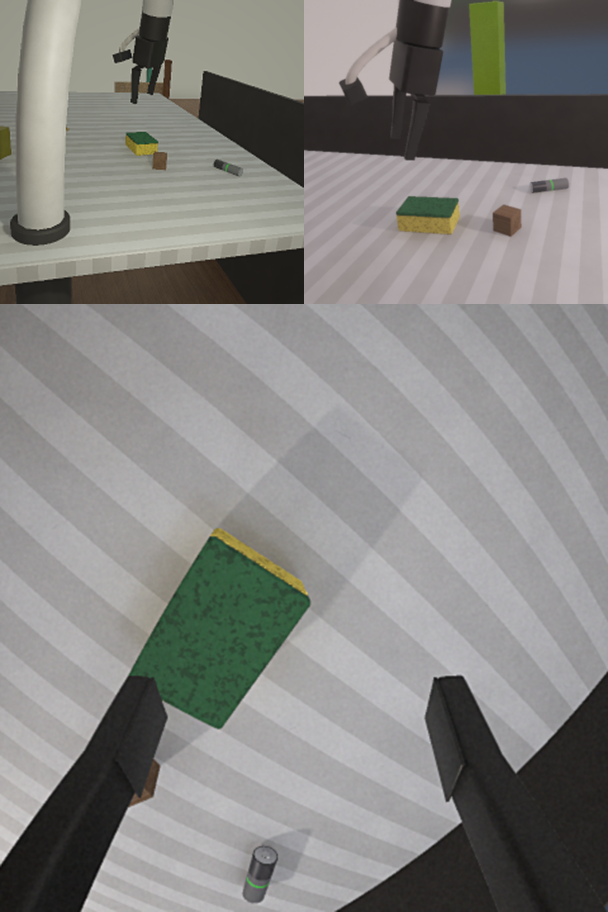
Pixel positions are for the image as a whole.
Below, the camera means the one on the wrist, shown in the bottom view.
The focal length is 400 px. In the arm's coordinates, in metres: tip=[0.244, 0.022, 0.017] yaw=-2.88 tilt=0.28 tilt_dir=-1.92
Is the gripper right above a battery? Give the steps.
Battery: at (259, 873)
Going straight down, the gripper lands at: (272, 594)
Error right in the image: about -0.027 m
Error up in the image: about -0.245 m
Image right, in the arm's axes = (cos(yaw), sin(yaw)) = (cos(-2.88), sin(-2.88)) = (-0.966, -0.259)
Image up, in the arm's axes = (-sin(yaw), cos(yaw)) = (0.259, -0.966)
Move = error right * image right + error up * image up = -0.027 * (-0.966, -0.259) + (-0.245) * (0.259, -0.966) = (-0.037, 0.244) m
Goal = tip + move = (0.244, 0.022) + (-0.037, 0.244) = (0.207, 0.266) m
Length of the move = sqrt((-0.037)^2 + 0.244^2) = 0.247 m
Lined up (within 0.02 m)? 0.247 >= 0.02, so no
